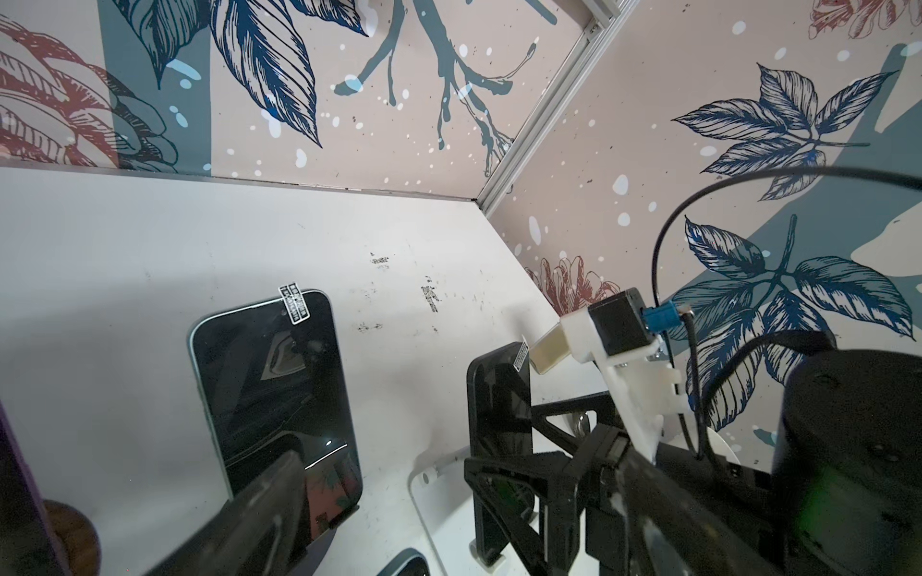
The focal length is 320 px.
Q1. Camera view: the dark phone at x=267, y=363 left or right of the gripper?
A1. left

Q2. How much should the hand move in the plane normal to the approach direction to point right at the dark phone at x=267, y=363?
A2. left 10.4 centimetres and down 2.8 centimetres

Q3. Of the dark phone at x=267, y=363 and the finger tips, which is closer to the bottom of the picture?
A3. the finger tips

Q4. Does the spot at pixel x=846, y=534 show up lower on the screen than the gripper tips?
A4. yes

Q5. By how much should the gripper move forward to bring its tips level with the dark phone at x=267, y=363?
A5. 7.6 centimetres

